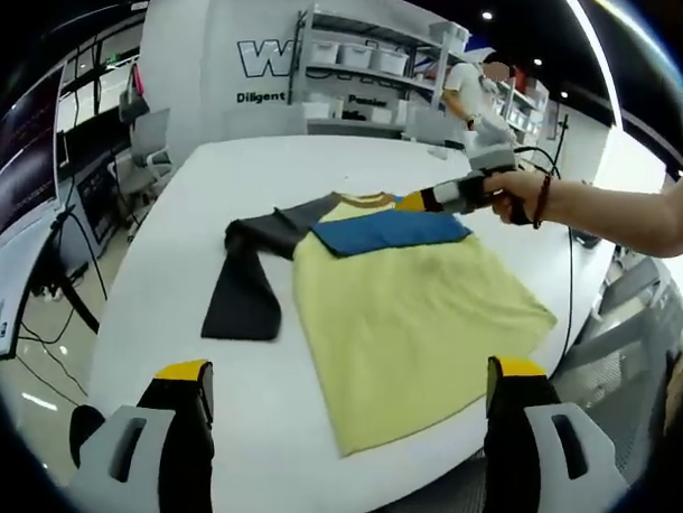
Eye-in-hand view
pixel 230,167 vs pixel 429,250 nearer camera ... pixel 429,250
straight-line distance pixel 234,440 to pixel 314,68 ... 2.692 meters
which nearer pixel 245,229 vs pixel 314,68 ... pixel 245,229
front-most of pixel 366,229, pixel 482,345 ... pixel 482,345
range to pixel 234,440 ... 0.139 meters
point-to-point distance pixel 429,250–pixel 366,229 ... 0.110 meters
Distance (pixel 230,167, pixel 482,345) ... 0.719 meters
